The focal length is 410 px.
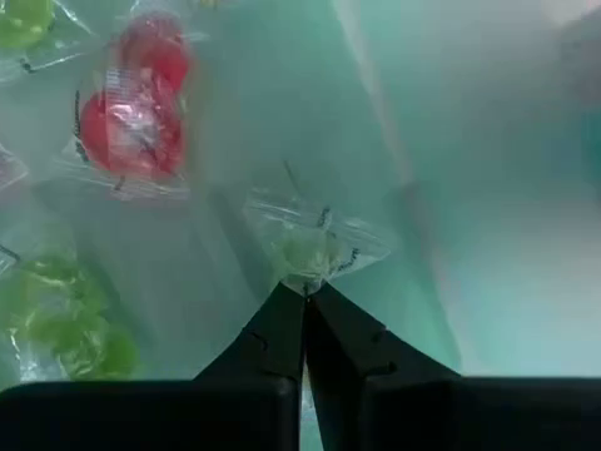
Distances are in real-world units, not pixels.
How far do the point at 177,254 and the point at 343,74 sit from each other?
0.07 metres

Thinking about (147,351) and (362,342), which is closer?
(362,342)

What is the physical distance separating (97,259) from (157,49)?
0.197 ft

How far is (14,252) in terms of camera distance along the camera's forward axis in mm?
104

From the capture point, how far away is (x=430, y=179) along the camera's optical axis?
0.12 meters

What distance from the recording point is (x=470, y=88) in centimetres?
12.3

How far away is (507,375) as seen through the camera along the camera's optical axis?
0.14 meters

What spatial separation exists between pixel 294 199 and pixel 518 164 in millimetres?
69

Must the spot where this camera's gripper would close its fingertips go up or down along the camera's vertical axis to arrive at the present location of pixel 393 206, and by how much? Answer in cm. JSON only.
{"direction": "up", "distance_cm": 2.4}

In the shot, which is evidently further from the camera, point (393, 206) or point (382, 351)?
point (393, 206)

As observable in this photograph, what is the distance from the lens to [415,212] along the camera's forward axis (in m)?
0.12

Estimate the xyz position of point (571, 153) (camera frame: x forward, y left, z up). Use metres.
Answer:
(0.130, -0.083, 0.022)

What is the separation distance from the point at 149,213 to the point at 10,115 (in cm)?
4.4

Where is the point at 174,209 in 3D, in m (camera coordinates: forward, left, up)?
(0.113, 0.036, 0.004)

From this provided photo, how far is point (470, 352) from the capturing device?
0.440 feet

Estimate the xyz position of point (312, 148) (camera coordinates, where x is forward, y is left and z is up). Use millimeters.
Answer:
(118, -3, 22)

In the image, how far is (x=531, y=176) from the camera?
12.8cm

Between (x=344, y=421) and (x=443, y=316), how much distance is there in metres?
0.07

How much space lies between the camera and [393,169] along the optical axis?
0.12 m

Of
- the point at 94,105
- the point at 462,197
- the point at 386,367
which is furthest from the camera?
the point at 462,197

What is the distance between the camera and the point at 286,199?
117mm

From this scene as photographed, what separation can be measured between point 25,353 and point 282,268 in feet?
0.25

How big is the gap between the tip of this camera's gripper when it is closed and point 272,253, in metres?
0.02

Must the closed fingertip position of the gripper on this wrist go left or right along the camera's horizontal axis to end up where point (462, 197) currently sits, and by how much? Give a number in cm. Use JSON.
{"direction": "right", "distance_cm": 4.7}

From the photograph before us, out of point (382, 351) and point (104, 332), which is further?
point (104, 332)

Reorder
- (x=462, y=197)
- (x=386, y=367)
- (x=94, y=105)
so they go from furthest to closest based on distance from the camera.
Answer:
(x=462, y=197) → (x=94, y=105) → (x=386, y=367)

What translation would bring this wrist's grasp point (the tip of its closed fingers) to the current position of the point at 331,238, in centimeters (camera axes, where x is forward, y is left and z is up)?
(1.1, -0.7, 1.5)
